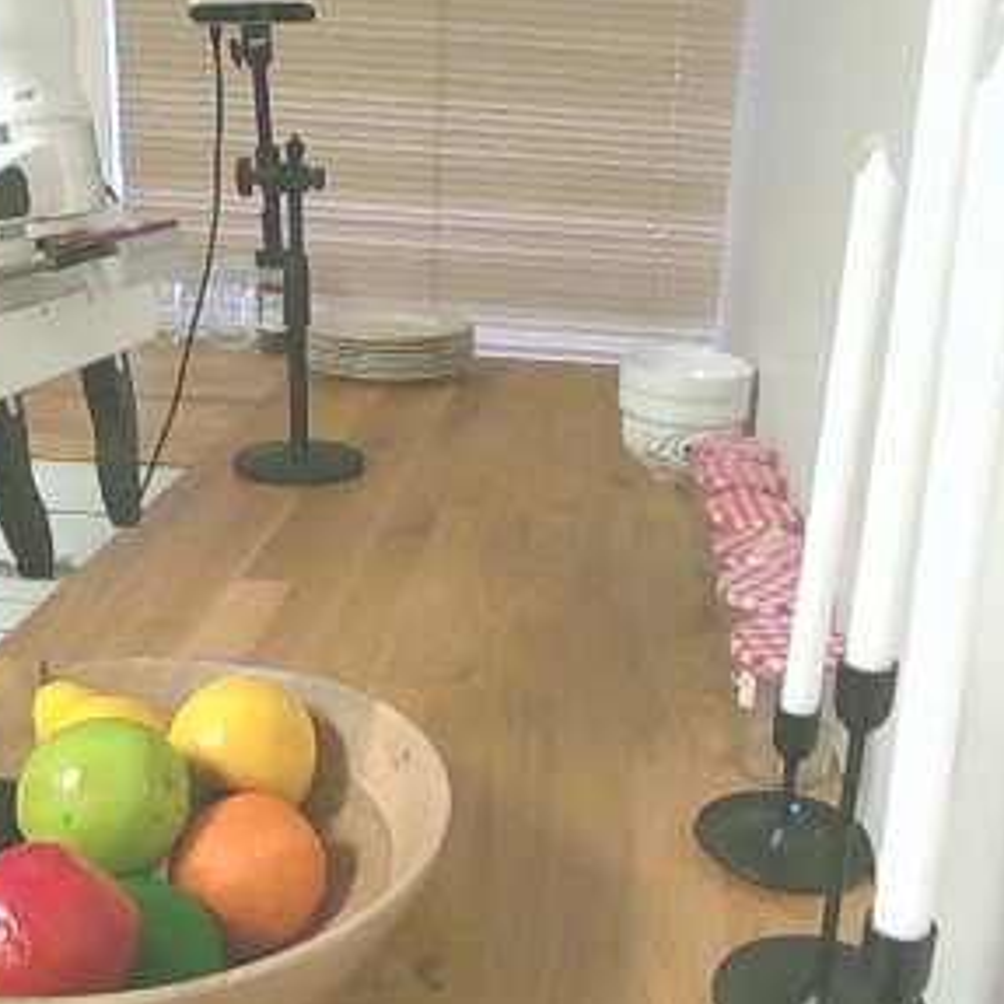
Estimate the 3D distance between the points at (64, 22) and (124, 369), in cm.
19.1
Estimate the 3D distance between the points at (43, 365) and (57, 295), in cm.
3.9
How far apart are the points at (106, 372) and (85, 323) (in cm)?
4.2
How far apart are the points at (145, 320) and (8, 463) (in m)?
0.14
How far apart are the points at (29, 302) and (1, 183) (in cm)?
6.5
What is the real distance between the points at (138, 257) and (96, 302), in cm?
5.5
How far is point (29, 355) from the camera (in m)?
0.67
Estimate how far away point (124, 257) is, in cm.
76.1
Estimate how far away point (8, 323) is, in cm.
65.3
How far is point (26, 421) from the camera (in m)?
0.68
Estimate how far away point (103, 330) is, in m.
0.73
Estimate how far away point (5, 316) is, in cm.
65.0
